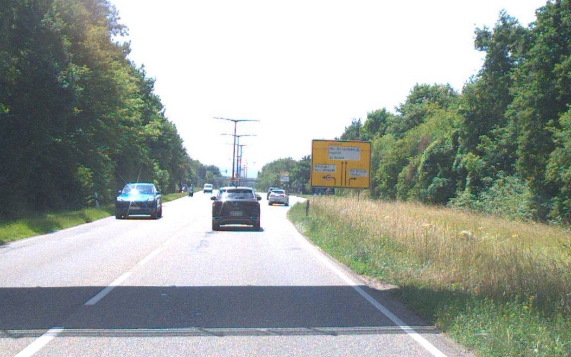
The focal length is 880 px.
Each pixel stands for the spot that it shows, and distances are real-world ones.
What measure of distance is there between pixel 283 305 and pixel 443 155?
67.6m

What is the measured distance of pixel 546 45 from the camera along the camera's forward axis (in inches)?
1952

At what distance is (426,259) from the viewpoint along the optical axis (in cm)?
1779

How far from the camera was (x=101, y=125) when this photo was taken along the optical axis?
179 feet

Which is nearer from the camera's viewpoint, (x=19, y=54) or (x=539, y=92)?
(x=19, y=54)

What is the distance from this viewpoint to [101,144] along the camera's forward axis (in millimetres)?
60786

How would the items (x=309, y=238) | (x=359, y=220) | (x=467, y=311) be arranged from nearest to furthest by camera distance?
(x=467, y=311) < (x=309, y=238) < (x=359, y=220)

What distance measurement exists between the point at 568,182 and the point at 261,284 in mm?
32854

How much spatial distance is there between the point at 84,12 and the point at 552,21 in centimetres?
2668

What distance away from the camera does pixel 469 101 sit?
72.5 meters

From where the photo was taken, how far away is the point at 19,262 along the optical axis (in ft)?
56.3

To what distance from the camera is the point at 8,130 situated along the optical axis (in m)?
40.1

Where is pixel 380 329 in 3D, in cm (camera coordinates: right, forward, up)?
(105, 963, -157)

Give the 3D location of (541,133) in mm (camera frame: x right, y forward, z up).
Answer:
(13998, 48415, 2318)

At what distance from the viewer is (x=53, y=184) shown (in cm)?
4969

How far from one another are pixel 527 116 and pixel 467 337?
43766 mm

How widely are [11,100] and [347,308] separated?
34.4 m

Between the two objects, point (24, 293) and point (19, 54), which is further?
point (19, 54)

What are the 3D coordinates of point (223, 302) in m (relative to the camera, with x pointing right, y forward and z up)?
(-0.83, 11.61, -1.58)

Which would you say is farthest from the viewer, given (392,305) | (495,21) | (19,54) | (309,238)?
(495,21)

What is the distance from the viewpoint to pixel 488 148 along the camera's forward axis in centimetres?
6849

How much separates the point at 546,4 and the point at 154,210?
1017 inches

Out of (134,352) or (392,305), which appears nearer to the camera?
(134,352)
